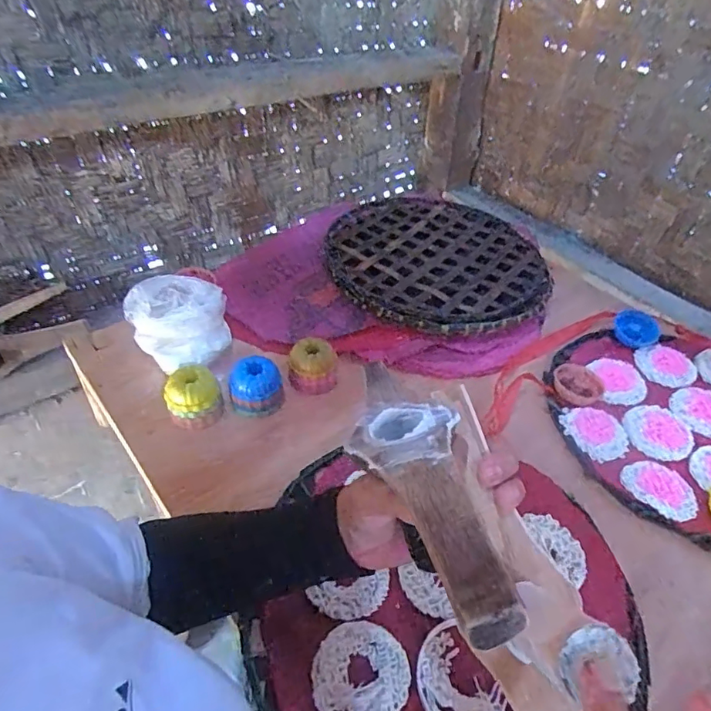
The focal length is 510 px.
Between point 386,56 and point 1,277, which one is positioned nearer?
point 1,277

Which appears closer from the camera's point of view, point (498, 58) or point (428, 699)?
point (428, 699)

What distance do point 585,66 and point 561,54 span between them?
0.186 ft

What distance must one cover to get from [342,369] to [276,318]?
13.3 cm

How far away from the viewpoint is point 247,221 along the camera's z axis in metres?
1.021

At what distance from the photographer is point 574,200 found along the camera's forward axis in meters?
1.037

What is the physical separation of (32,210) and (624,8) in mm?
1017

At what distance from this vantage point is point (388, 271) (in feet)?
2.494

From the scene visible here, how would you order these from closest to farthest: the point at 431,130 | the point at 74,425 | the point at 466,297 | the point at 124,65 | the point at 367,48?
the point at 466,297, the point at 124,65, the point at 74,425, the point at 367,48, the point at 431,130

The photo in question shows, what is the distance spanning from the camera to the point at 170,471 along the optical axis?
562 mm

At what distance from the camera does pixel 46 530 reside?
0.297 metres

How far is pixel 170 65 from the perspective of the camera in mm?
839

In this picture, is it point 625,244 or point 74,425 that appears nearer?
point 74,425

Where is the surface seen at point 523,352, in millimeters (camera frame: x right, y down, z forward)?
(240, -5, 728)

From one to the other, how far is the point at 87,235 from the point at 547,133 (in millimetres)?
880

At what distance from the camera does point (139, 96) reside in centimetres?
75.6

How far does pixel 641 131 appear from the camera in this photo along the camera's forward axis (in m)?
0.898

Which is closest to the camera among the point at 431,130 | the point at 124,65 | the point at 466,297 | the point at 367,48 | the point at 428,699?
the point at 428,699

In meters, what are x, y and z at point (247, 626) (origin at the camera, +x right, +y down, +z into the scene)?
(-0.094, 0.234, 0.442)

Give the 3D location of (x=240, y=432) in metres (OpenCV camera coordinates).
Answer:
(-0.135, 0.090, 0.599)

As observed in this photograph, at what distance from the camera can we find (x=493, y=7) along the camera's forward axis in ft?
3.160

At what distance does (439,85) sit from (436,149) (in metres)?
0.141

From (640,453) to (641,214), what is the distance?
557mm
